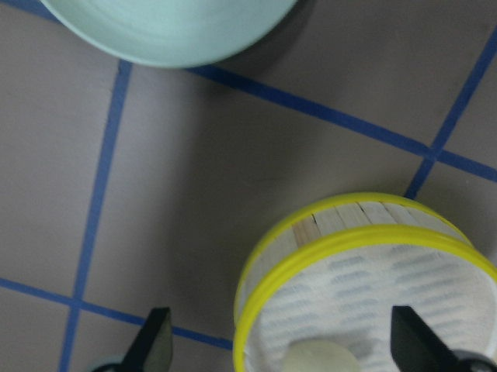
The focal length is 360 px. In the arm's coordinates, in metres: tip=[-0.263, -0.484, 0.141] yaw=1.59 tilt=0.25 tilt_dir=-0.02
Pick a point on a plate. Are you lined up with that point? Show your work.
Plate: at (151, 32)
Spot straight below the gripper: (267, 195)
Error right in the image ~ -0.080 m
Error up in the image ~ 0.125 m
Image right, in the arm's axes = (cos(yaw), sin(yaw)) = (cos(1.59), sin(1.59)) = (-0.019, 1.000)
Image up, in the arm's axes = (-sin(yaw), cos(yaw)) = (-1.000, -0.019)
Move = error right * image right + error up * image up = -0.080 * (-0.019, 1.000) + 0.125 * (-1.000, -0.019) = (-0.123, -0.082) m
New position = tip + move = (-0.263, -0.484) + (-0.123, -0.082) = (-0.386, -0.566) m
Length of the move = sqrt((-0.123)**2 + (-0.082)**2) = 0.148 m
Lined up (within 0.02 m)? 0.148 >= 0.02, so no
